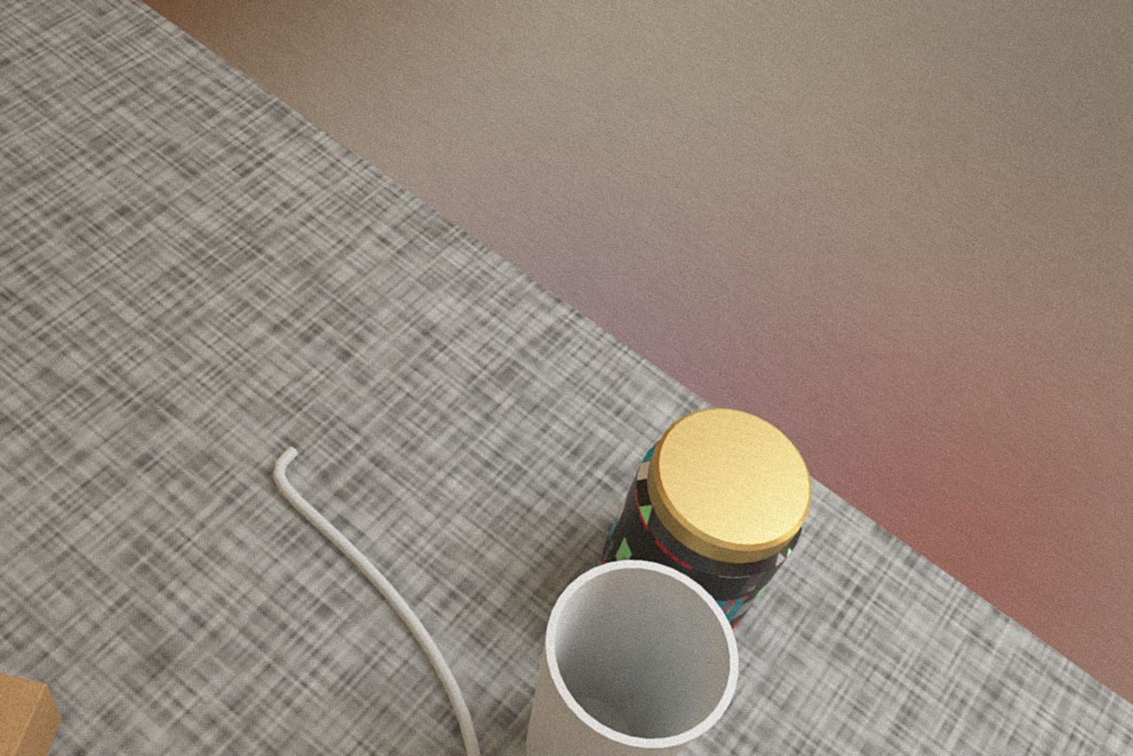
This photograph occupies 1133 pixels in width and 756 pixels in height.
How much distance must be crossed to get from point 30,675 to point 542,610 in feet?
0.714

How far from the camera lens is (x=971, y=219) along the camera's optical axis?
2.064 meters

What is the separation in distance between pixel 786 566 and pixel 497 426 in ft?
0.517

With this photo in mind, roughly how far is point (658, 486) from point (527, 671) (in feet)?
0.368

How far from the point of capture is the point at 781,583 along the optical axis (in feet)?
1.967

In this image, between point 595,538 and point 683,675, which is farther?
point 595,538

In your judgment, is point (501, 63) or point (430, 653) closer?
point (430, 653)

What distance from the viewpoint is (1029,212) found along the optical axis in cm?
210.1

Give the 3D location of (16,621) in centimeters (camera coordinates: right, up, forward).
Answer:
(-23.1, -10.2, 52.1)

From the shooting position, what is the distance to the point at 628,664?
516 millimetres

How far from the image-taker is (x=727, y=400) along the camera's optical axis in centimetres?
175.6

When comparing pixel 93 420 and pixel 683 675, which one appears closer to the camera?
pixel 683 675

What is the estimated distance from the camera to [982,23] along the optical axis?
93.91 inches

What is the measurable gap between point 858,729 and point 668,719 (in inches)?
4.46

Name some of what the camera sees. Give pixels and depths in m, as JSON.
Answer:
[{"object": "cup", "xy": [631, 665], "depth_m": 0.516}]

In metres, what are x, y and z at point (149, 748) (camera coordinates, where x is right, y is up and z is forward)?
(-0.169, -0.150, 0.502)

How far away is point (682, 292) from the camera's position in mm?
1855

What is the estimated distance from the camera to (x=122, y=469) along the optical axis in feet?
1.868
